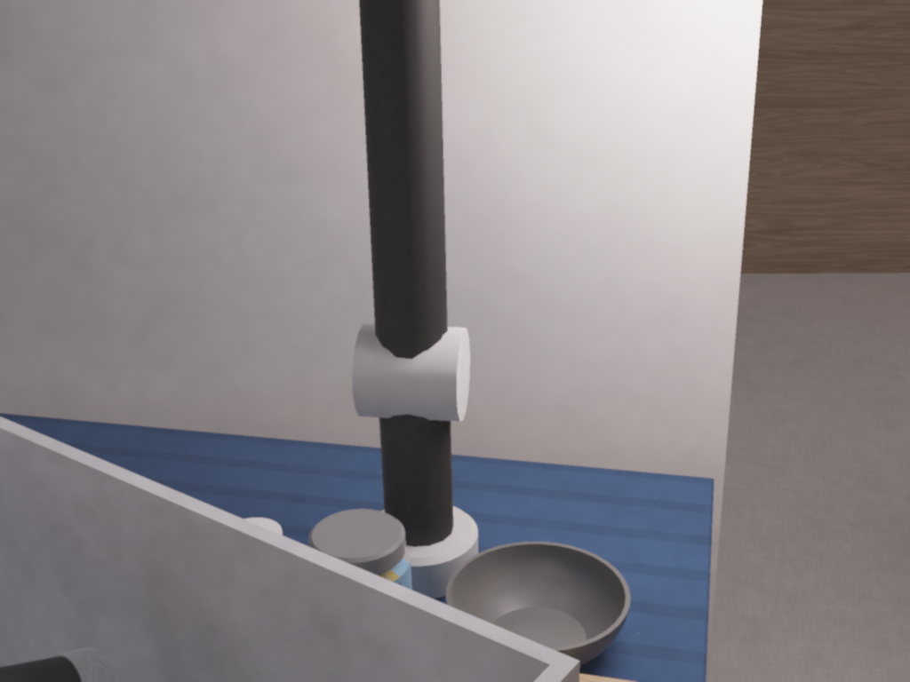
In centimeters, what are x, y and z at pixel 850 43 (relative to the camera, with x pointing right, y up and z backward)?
(101.4, 76.1, -288.6)

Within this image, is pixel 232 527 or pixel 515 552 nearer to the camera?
pixel 232 527

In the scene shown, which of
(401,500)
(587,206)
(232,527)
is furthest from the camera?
(587,206)

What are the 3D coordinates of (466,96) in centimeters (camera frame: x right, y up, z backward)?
(1.0, 20.3, -93.6)

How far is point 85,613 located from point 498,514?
1.260ft

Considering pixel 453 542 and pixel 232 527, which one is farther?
pixel 453 542

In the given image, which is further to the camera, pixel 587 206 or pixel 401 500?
pixel 587 206

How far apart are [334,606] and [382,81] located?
336 mm

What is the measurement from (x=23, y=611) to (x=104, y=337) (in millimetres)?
555

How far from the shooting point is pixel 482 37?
915 mm

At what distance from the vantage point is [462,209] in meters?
0.975

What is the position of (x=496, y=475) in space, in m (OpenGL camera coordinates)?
(0.034, -0.110, -0.924)

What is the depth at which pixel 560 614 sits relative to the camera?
74.5 cm

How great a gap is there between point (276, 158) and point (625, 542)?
1.481ft

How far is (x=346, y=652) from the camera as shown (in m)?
0.435

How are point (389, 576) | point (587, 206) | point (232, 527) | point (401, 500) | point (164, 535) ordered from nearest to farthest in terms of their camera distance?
1. point (232, 527)
2. point (164, 535)
3. point (389, 576)
4. point (401, 500)
5. point (587, 206)

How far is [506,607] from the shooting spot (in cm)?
75.0

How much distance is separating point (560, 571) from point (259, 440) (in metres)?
0.343

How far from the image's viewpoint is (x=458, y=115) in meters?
0.944

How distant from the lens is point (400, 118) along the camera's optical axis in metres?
0.658

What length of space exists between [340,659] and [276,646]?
1.45 inches

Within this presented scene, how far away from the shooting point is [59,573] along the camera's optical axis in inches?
21.73

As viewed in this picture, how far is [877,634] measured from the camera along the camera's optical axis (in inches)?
66.11
